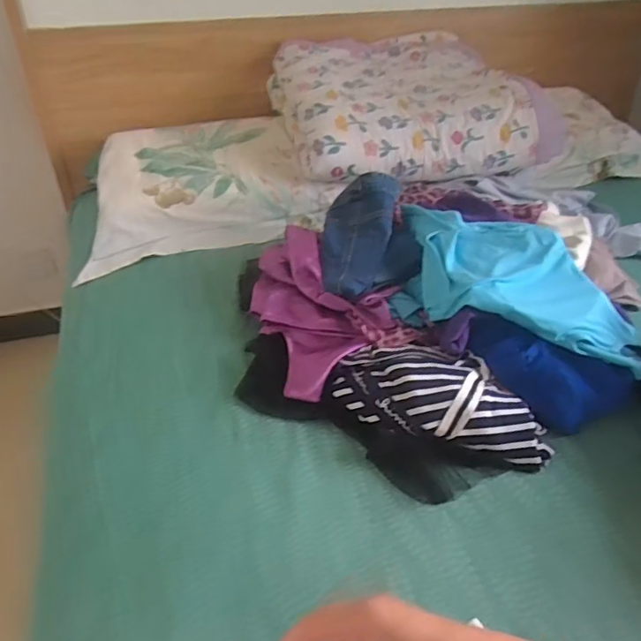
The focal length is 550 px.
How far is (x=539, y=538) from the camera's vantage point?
59.2cm

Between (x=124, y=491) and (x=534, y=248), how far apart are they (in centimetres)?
63.2

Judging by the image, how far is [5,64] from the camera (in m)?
1.25

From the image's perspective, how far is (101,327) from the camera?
2.901 feet

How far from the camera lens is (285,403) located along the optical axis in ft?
2.37

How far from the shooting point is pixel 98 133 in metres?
1.31

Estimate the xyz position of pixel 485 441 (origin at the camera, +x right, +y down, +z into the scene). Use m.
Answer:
(0.194, 0.142, 0.643)

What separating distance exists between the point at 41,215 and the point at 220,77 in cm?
60.7

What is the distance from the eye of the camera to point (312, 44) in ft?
4.17

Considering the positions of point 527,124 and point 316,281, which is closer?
point 316,281

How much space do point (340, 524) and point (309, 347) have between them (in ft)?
0.84

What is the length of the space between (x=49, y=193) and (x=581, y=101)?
1419mm

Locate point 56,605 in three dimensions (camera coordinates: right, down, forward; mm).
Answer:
(-269, 290, 555)

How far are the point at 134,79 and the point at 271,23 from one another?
350 millimetres

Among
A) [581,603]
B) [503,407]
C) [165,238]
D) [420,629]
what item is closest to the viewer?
[420,629]

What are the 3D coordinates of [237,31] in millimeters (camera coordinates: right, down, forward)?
(-190, -666, 1257)

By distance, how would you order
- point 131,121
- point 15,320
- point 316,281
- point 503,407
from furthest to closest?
point 15,320, point 131,121, point 316,281, point 503,407

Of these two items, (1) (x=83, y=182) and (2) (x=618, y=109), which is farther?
(2) (x=618, y=109)

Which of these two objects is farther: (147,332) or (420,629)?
(147,332)

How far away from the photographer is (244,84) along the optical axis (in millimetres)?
1299

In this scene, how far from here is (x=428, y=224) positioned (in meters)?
0.87

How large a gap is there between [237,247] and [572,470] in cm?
71.5

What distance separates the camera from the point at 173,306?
0.90m
